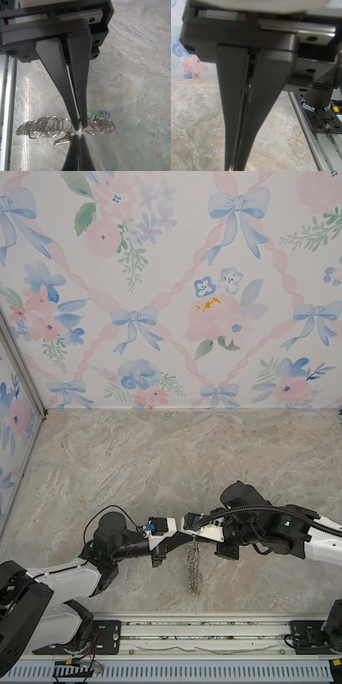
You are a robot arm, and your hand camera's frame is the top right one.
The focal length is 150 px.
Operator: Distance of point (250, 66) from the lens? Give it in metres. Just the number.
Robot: 0.101
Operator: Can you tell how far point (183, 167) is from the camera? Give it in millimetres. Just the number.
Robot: 254
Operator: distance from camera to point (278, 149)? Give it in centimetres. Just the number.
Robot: 31.7
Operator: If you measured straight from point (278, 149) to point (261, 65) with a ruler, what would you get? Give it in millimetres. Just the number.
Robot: 270
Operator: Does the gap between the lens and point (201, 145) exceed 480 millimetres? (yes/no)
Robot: No
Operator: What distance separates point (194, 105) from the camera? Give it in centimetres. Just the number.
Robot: 45.7
